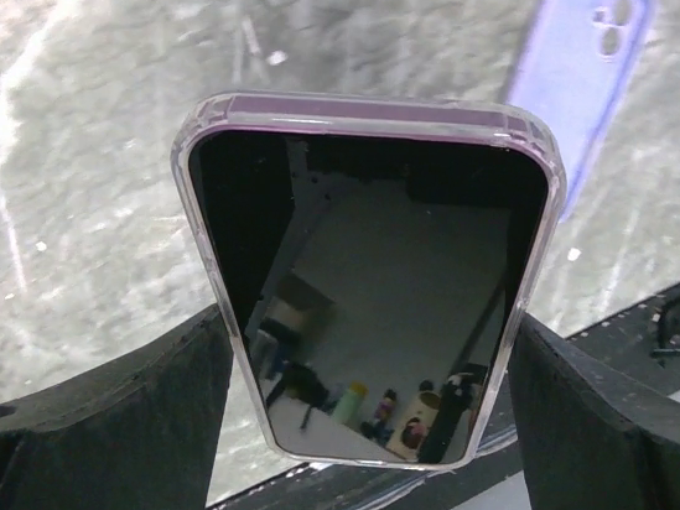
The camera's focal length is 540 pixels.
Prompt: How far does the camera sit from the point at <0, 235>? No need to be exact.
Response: 26cm

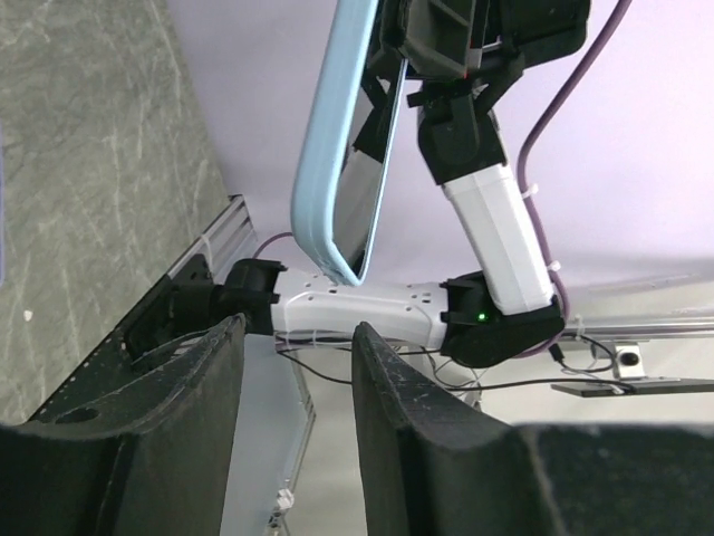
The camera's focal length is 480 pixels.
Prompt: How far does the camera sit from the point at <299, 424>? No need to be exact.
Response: 104cm

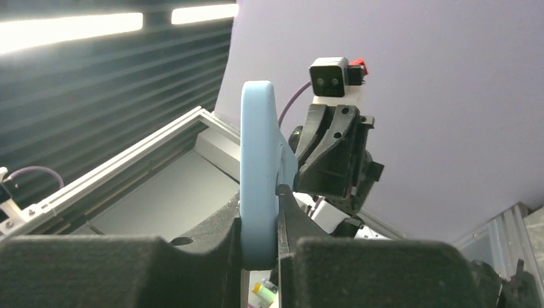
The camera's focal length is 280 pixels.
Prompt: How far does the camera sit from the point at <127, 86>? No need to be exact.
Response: 225cm

